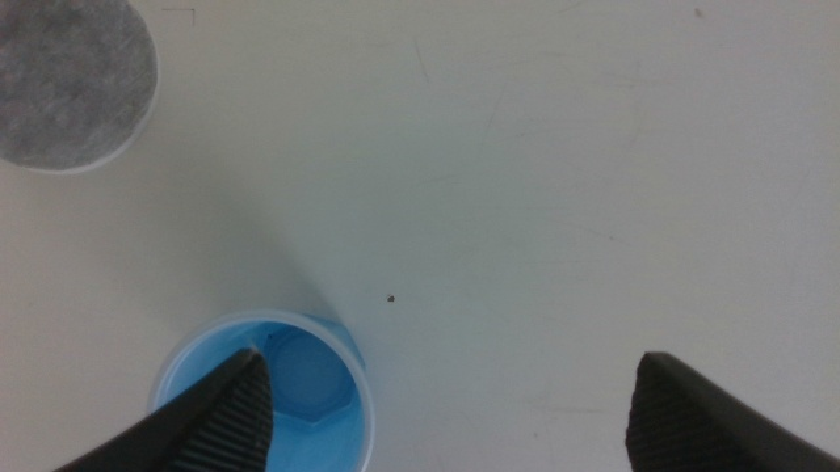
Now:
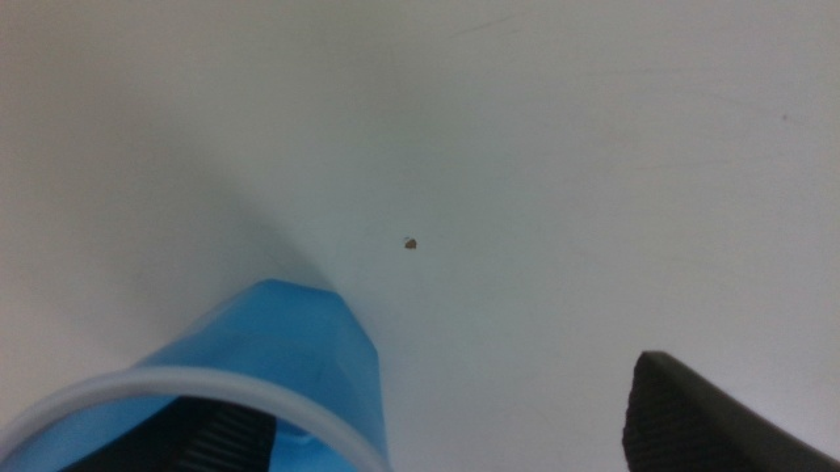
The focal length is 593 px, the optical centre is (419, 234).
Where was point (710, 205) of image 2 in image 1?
[574, 287]
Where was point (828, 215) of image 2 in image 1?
[649, 299]
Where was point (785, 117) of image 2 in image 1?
[617, 238]
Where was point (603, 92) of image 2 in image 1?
[509, 217]
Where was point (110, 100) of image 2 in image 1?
[237, 204]
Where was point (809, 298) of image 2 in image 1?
[641, 352]
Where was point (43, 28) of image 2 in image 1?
[209, 164]
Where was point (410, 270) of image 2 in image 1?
[393, 314]
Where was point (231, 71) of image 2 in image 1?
[304, 193]
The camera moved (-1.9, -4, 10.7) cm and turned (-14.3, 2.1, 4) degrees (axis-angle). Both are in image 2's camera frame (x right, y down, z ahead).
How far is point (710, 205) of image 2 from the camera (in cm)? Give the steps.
Same point in image 1: (574, 287)
Lens distortion: small
Without the rotation = (574, 287) rotated by (14.3, -2.1, -4) degrees = (551, 128)
Parallax in x = 551 - 710 = -159 px
Pixels from centre = 551 - 419 = 132 px
Depth = (focal length · move right - pixels from centre · move ahead) / parallax = (593 · (-1.9) - 132 · 10.7) / (-159) = (-1126.7 - 1412.4) / (-159) = -2539.1 / (-159) = 16.0 cm
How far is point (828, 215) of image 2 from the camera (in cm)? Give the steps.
Same point in image 1: (649, 299)
Lens distortion: small
Without the rotation = (649, 299) rotated by (14.3, -2.1, -4) degrees = (625, 135)
Parallax in x = 625 - 828 = -203 px
Pixels from centre = 625 - 419 = 206 px
Depth = (focal length · move right - pixels from centre · move ahead) / parallax = (593 · (-1.9) - 206 · 10.7) / (-203) = (-1126.7 - 2204.2) / (-203) = -3330.9 / (-203) = 16.4 cm
